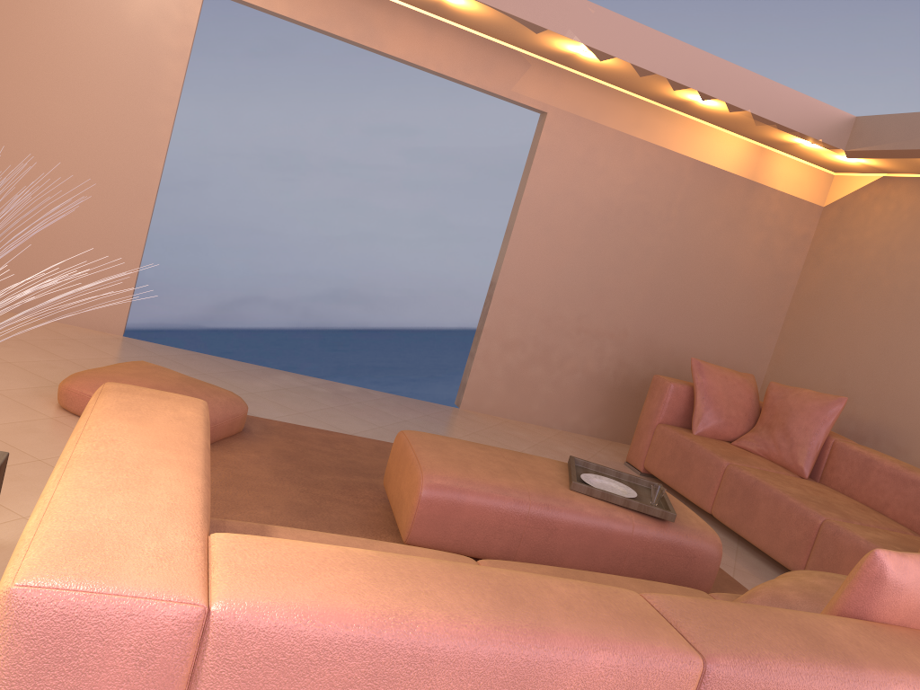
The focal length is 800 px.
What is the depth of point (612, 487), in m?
3.26
